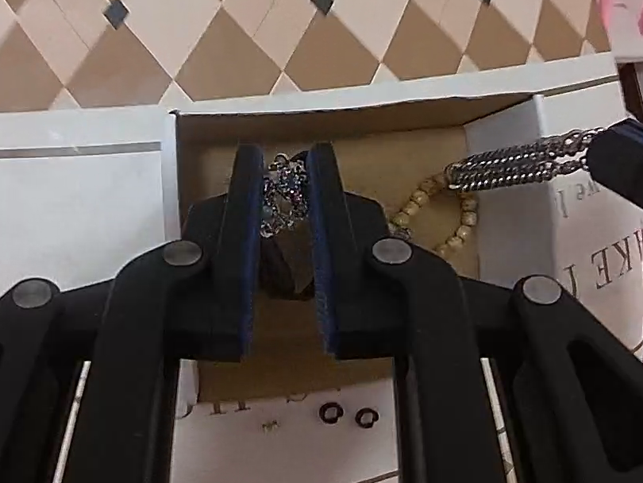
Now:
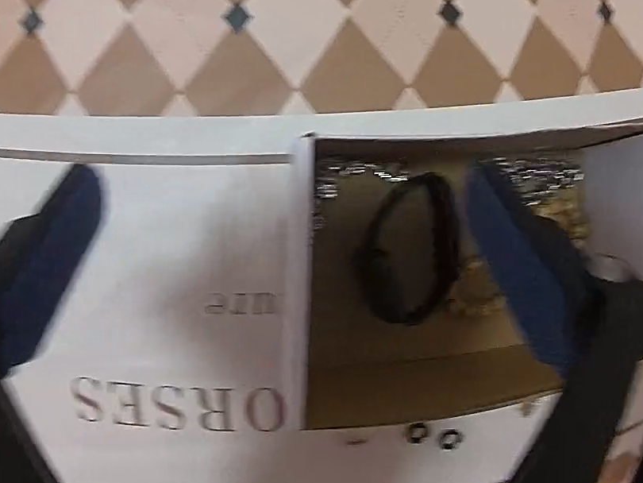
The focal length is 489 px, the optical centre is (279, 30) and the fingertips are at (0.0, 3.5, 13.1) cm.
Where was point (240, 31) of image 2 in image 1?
[119, 26]
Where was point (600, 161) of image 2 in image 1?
[481, 135]
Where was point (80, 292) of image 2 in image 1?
out of view
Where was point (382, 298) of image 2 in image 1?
[269, 276]
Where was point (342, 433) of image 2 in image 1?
[252, 415]
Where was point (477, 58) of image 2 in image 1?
[352, 42]
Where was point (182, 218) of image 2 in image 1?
[68, 206]
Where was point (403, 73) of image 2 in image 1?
[277, 59]
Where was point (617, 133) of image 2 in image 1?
[490, 105]
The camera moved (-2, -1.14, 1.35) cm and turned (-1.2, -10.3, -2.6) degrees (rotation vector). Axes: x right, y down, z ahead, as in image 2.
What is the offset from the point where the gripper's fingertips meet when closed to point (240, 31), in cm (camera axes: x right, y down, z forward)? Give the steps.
In image 1: (119, 26)
Lens distortion: too large to triangulate
Depth ≈ 26.3 cm
Right of the camera = (x - centre x) * depth / focal length = (240 - 279) * 26.3 / 489 = -2.1 cm
Down from the camera = (y - centre y) * depth / focal length = (31 - 30) * 26.3 / 489 = 0.1 cm
From the fingertips = (right, down, depth) - fingertips = (-2.1, 0.1, 26.3) - (0.0, 3.5, 13.1) = (-2.1, -3.4, 13.2) cm
Would the fingertips close on that exact spot? no
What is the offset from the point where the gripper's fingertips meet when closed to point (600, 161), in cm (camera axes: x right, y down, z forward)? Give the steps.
In image 1: (481, 135)
Lens distortion: too large to triangulate
Depth ≈ 22.3 cm
Right of the camera ≈ 17.9 cm
Down from the camera ≈ 7.3 cm
From the fingertips = (right, down, depth) - fingertips = (17.9, 7.3, 22.3) - (0.0, 3.5, 13.1) = (17.9, 3.8, 9.2) cm
Would the fingertips close on that exact spot? no
